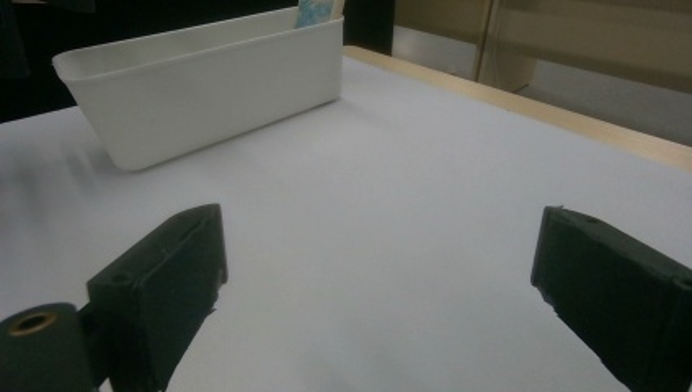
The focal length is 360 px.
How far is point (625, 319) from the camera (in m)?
0.069
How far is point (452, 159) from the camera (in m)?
0.334
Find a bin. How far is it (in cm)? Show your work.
Pixel: (203, 80)
Edge pixels: (85, 114), (342, 58)
Apparent span = √((342 - 85)² + (114 - 58)²) = 263 px
Physical span ≈ 25.8 cm
Distance from the camera = focal length · physical span / apparent span = 360 · 25.8 / 263 = 35.3 cm
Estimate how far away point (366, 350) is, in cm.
19.3
